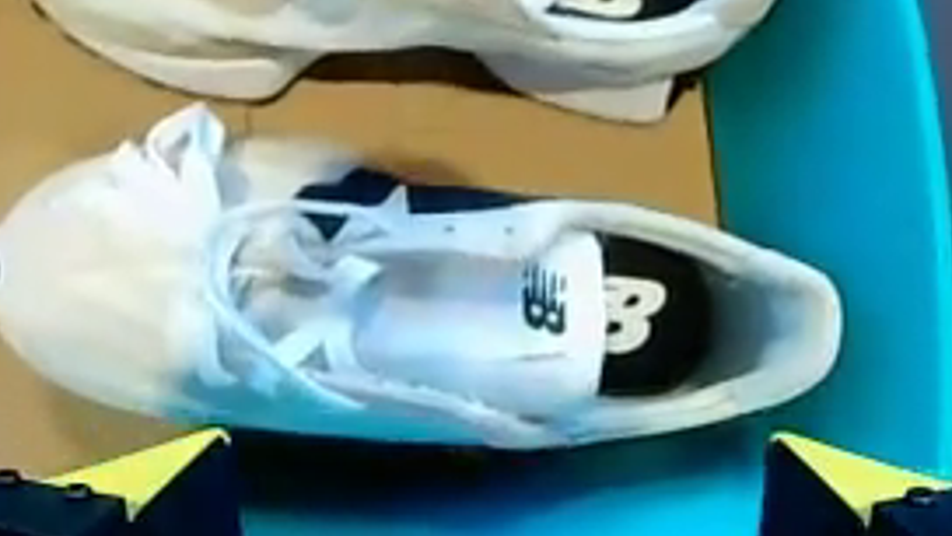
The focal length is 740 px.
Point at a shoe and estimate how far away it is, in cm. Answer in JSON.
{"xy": [201, 278], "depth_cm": 19.6}
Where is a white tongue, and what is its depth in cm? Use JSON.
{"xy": [498, 331], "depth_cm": 19.1}
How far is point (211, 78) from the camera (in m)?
0.267
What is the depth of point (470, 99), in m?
0.314
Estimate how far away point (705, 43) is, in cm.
24.5
